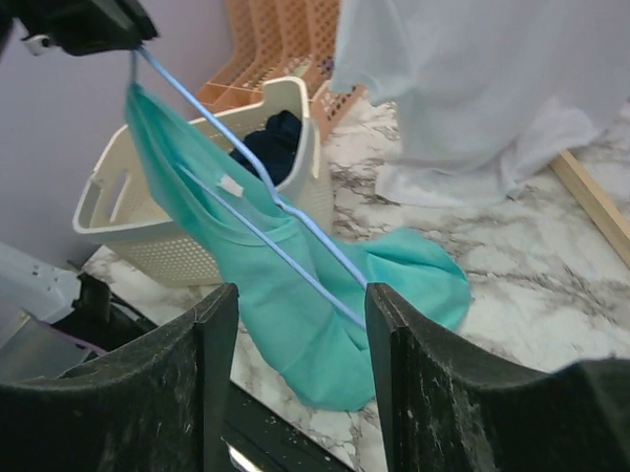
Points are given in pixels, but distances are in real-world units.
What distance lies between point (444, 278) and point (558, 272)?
15.6 cm

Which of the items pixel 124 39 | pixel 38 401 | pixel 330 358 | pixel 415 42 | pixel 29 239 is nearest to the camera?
pixel 38 401

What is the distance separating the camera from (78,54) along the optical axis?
0.263 meters

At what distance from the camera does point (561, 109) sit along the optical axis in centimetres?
61.0

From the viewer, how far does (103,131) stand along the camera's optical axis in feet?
2.780

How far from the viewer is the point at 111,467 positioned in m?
0.061

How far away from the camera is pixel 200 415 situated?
9.7 centimetres

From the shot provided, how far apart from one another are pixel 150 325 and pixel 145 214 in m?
0.213

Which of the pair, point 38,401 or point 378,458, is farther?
point 378,458

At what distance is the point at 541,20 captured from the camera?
1.542 feet

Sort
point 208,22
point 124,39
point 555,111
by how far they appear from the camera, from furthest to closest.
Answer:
1. point 208,22
2. point 555,111
3. point 124,39

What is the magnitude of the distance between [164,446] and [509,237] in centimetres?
61.1

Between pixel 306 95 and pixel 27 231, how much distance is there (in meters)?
0.613

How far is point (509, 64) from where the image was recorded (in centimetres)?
50.9

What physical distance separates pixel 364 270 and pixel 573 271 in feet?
0.910

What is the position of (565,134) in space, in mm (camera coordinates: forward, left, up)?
(609, -376, 152)

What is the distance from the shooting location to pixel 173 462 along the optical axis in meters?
0.079

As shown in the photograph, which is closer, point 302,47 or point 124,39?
point 124,39

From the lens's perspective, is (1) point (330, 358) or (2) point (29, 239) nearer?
(1) point (330, 358)

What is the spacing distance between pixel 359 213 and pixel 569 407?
0.682 metres

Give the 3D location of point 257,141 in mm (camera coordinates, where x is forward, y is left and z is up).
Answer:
(700, 97, 160)

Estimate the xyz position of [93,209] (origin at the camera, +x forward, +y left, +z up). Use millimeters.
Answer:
(657, 351, 42)

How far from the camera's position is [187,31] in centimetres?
92.1
